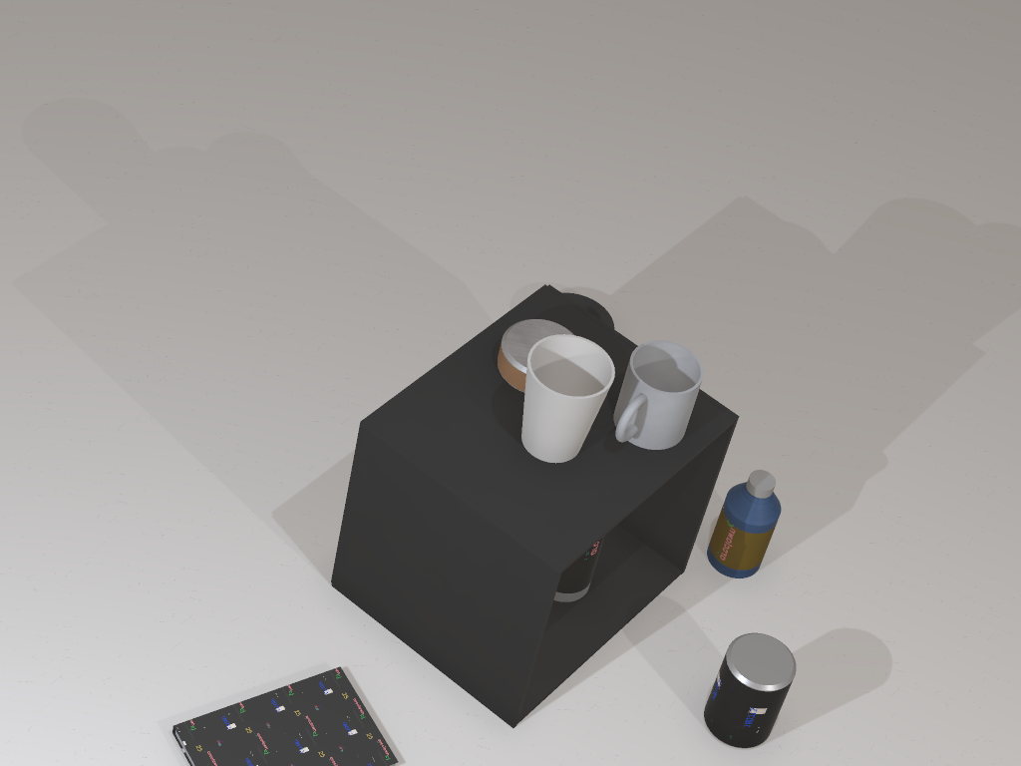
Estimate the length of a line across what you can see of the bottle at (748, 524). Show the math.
Physical span ≈ 6.0 cm
Endpoints: (720, 514), (772, 533)
Apparent span = √((772 - 720)² + (533 - 514)²) = 55 px
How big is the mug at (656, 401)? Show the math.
Physical span ≈ 11.1 cm
Endpoints: (643, 447), (673, 343)
Apparent span = √((673 - 643)² + (447 - 343)²) = 108 px
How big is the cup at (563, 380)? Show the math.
Physical span ≈ 12.7 cm
Endpoints: (529, 452), (585, 338)
Apparent span = √((585 - 529)² + (452 - 338)²) = 127 px
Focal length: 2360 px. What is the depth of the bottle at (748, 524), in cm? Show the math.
Depth = focal length · physical span / apparent span = 2360 · 6.0 / 55 = 257.5 cm
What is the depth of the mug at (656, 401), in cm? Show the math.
Depth = focal length · physical span / apparent span = 2360 · 11.1 / 108 = 242.6 cm
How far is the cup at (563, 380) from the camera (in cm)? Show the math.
Depth = focal length · physical span / apparent span = 2360 · 12.7 / 127 = 236.0 cm
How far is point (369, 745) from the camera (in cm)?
239.1
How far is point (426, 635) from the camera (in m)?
2.471
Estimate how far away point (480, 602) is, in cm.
237.9
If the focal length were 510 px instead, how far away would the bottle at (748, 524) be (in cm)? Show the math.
Depth = focal length · physical span / apparent span = 510 · 6.0 / 55 = 55.6 cm
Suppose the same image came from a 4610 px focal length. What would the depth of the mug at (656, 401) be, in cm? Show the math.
Depth = focal length · physical span / apparent span = 4610 · 11.1 / 108 = 473.8 cm
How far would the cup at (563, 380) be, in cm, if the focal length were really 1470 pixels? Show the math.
Depth = focal length · physical span / apparent span = 1470 · 12.7 / 127 = 147.0 cm
